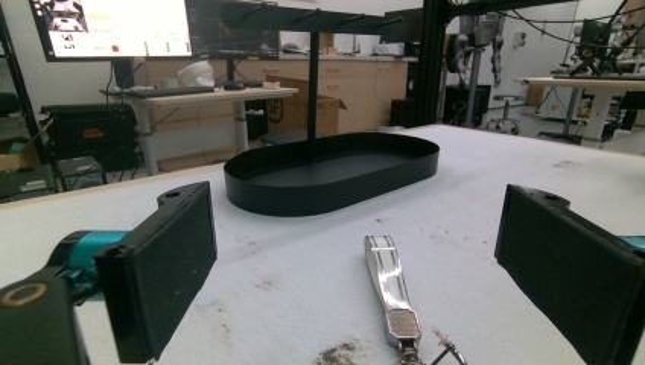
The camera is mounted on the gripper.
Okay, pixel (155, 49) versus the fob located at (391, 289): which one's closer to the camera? In this photo, of pixel (155, 49) and the fob located at (391, 289), the one closer to the camera is the fob located at (391, 289).
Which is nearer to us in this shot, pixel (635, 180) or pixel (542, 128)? Of pixel (635, 180) and pixel (542, 128), the shallower in depth is pixel (635, 180).
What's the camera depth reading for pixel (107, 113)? The depth of pixel (107, 113) is 2.29 m.
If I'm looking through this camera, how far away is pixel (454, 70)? Pixel (454, 70) lies at roughly 3.43 m from the camera.
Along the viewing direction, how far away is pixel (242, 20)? The distance between the camera and pixel (242, 20) comes out to 0.33 m.
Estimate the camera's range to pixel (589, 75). Relative to the camera, pixel (589, 75) sits at a depth of 1.99 m.
